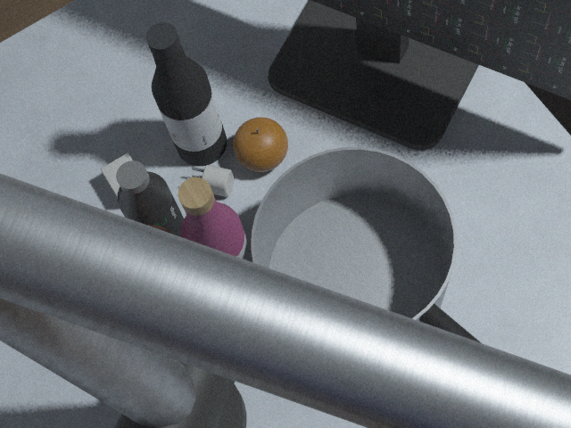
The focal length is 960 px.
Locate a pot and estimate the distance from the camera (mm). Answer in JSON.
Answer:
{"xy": [362, 232], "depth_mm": 1062}

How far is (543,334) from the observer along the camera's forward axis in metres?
1.007

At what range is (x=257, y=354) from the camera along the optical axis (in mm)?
518

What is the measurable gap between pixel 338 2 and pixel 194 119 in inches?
8.15

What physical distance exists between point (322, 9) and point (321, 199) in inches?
9.82

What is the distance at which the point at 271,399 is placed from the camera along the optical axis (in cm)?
100.5

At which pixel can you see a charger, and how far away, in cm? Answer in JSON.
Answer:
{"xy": [217, 179], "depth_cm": 106.5}

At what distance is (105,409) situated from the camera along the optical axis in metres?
1.016

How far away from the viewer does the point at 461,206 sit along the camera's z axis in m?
1.068

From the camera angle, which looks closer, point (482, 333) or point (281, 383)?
point (281, 383)

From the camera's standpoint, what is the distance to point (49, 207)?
0.526m

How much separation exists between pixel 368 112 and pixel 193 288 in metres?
0.628

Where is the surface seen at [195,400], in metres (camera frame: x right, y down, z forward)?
(-0.082, 0.172, 0.883)

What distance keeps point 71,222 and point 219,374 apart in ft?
0.384

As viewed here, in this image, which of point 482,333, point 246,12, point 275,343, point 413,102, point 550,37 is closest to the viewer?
point 275,343

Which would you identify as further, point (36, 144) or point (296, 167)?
point (36, 144)

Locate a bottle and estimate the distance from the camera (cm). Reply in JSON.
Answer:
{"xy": [185, 99], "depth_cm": 97.7}

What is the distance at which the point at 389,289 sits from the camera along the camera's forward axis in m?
1.035

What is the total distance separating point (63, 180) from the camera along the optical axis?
1.122 metres

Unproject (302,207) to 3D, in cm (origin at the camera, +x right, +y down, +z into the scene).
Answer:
(1.9, -0.7, 106.6)
